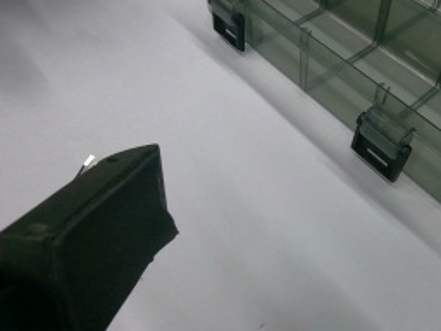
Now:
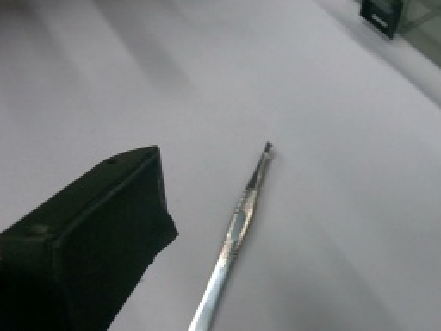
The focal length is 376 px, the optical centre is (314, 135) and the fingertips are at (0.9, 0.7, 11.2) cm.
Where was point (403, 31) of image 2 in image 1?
[255, 45]
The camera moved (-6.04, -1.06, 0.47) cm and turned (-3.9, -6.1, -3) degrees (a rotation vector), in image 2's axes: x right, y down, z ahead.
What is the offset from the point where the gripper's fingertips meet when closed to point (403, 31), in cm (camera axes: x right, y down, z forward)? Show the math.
In image 1: (255, 45)
Lens distortion: small
Corrected for the turn = (255, 45) rotated by (3.9, 6.1, 3) degrees = (300, 17)
Shift in x = 300 - 403 = -103 px
Pixels from centre = 300 - 314 = -14 px
Depth = (focal length * move right - pixels from centre * move ahead) / shift = (376 * (-6.04) - (-14) * 0.47) / (-103) = (-2271.04 - (-6.58)) / (-103) = -2264.46 / (-103) = 22.0 cm
Right of the camera = (x - centre x) * depth / focal length = (403 - 314) * 22.0 / 376 = 5.2 cm
Down from the camera = (y - centre y) * depth / focal length = (31 - 135) * 22.0 / 376 = -6.1 cm
From the fingertips = (right, down, depth) - fingertips = (5.2, -6.1, 22.0) - (0.9, 0.7, 11.2) = (4.3, -6.8, 10.8) cm
Between the fingers? no
